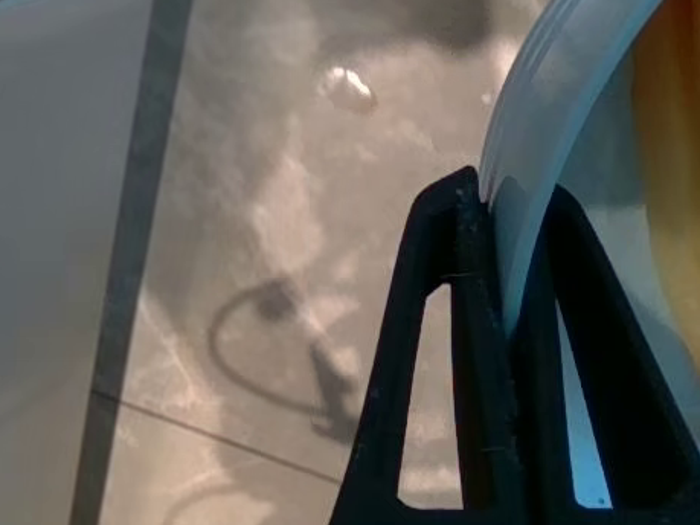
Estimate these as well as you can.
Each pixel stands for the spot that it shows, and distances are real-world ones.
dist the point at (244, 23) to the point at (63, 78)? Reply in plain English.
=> From the point at (244, 23) to the point at (63, 78) it is 18.1 cm.
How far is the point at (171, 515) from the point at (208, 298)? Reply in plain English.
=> distance from the point at (171, 515) to the point at (208, 298) is roughly 20.3 cm
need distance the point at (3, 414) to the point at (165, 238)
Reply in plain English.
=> The point at (3, 414) and the point at (165, 238) sit about 20.4 cm from each other.
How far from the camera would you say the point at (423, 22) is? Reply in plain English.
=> The range from the camera to the point at (423, 22) is 59.2 cm.
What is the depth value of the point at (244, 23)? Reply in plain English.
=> The camera is separated from the point at (244, 23) by 61.9 cm.
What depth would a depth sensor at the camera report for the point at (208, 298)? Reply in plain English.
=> The range from the camera to the point at (208, 298) is 70.8 cm.
